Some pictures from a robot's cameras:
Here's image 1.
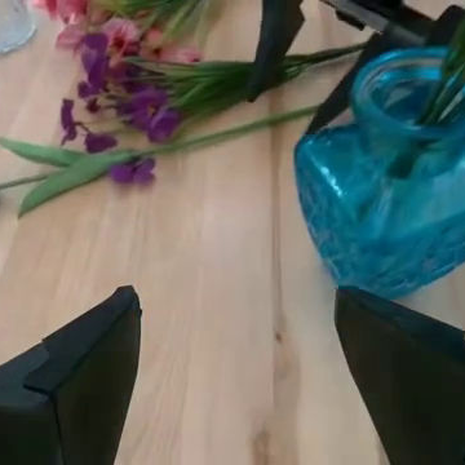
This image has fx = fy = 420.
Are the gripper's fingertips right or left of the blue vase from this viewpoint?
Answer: left
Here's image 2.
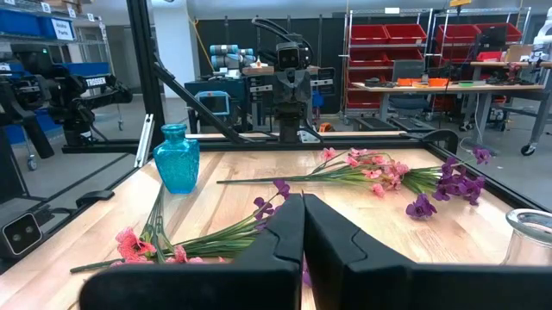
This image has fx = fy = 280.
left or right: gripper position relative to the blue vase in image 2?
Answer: right
